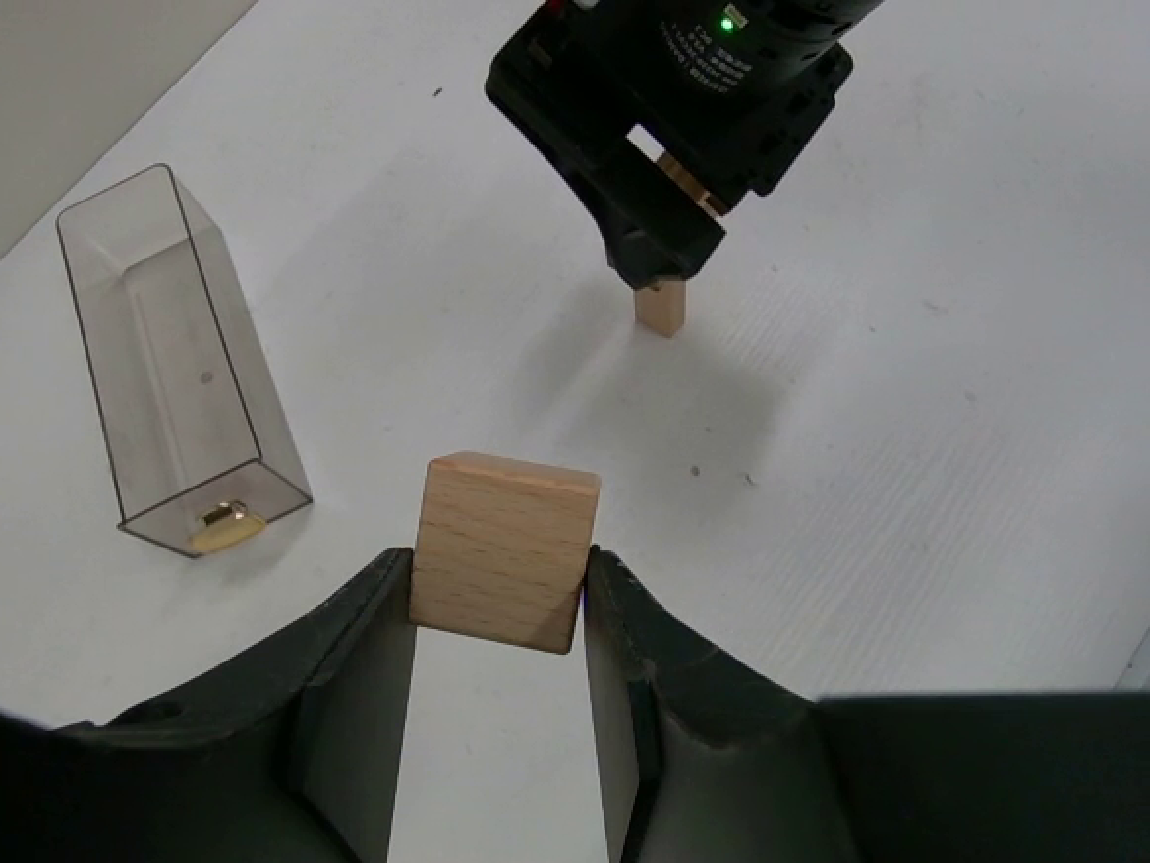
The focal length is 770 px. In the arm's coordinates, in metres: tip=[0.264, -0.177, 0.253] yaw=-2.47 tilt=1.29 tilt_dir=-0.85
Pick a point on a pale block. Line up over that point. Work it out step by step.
Pale block: pixel (506, 551)
Where the gripper would land: (496, 566)
Error right in the picture ≈ 0.006 m
Error up in the picture ≈ -0.002 m
Picture right, in the arm's axes = (cos(yaw), sin(yaw)) = (cos(-2.47), sin(-2.47)) = (-0.783, -0.622)
Picture up, in the arm's axes = (-sin(yaw), cos(yaw)) = (0.622, -0.783)
Move = error right × picture right + error up × picture up = 0.006 × (-0.783, -0.622) + (-0.002) × (0.622, -0.783) = (-0.006, -0.002) m
New position = tip + move = (0.264, -0.177) + (-0.006, -0.002) = (0.258, -0.179) m
Distance to move = √((-0.006)² + (-0.002)²) = 0.006 m
Already lined up (within 0.02 m)? 0.006 < 0.02, so yes
